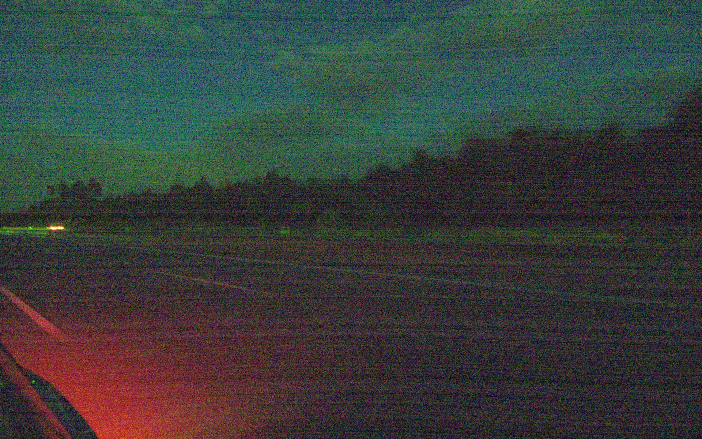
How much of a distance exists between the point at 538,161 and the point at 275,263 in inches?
1629

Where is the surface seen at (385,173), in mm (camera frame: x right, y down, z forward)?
(7482, -8054, 68340)

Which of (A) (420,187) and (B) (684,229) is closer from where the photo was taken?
(B) (684,229)

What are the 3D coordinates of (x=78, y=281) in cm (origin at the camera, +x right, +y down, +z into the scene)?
(-734, 168, 1003)

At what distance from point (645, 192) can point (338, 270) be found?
32.7 meters

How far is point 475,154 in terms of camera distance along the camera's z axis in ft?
161

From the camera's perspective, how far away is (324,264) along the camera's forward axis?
13238 mm

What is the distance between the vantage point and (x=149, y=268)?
504 inches

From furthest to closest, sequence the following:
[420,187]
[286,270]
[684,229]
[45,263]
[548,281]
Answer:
[420,187] → [684,229] → [45,263] → [286,270] → [548,281]

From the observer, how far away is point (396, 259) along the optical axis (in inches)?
447

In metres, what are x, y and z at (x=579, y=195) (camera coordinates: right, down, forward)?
(21.88, -2.11, 34.17)

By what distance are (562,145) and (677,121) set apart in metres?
10.6

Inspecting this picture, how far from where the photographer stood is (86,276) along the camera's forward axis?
1111cm

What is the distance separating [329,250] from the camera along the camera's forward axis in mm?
13332

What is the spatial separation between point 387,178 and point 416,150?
28.6 feet

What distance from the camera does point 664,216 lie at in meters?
29.8

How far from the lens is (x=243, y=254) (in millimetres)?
16745

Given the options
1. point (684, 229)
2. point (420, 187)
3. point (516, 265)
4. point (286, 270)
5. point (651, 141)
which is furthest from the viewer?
point (420, 187)

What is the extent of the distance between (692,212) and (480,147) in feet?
82.6

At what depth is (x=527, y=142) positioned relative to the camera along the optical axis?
45.8 metres

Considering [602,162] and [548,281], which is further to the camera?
[602,162]

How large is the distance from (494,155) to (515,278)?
137 ft

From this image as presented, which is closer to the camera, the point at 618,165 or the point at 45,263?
the point at 45,263
